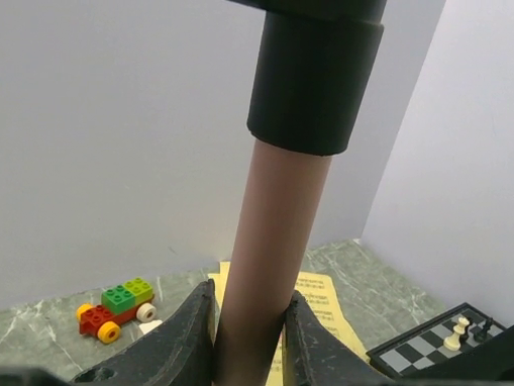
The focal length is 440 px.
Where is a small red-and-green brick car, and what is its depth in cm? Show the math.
Position in the image: (125, 305)
Endpoints: (80, 331), (153, 292)
Size in pixels = sqrt((153 - 80)**2 + (331 - 292)**2) = 83 px
Actual size ~ 10.7 cm
Distance from the camera = focal length * actual size / size in pixels = 440 * 10.7 / 83 = 56.7 cm
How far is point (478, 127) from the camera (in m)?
0.781
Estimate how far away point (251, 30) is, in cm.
60.7
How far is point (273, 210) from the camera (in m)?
0.108
